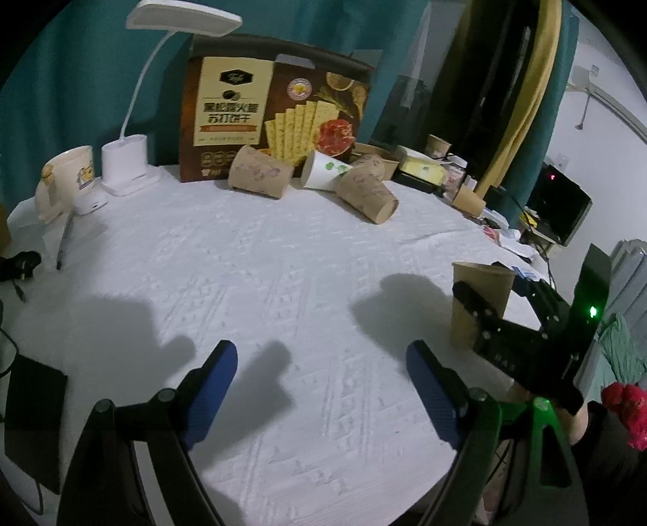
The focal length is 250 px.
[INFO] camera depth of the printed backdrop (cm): Not found.
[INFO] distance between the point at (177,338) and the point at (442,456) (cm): 24.2
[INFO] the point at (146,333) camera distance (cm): 16.5
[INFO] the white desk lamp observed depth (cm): 28.8
